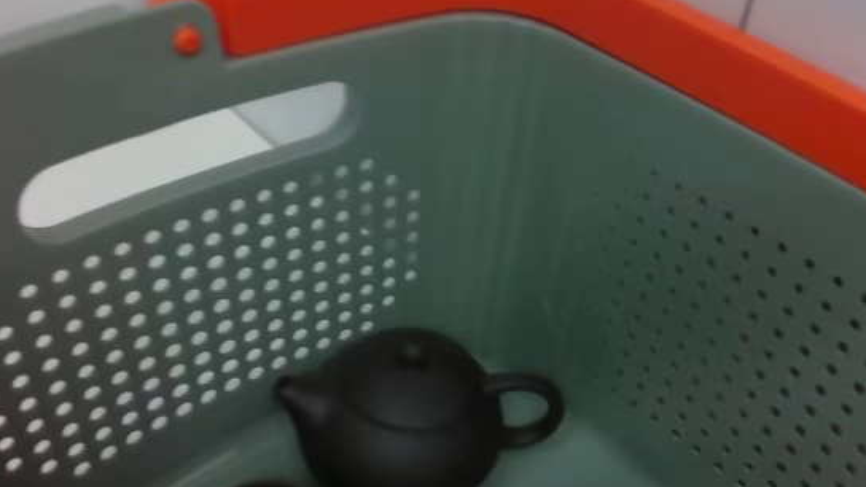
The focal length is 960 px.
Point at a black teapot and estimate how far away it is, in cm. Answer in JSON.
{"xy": [398, 416], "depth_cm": 35.5}
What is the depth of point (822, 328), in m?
0.308
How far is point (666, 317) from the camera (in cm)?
35.6
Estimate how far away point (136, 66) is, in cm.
28.1
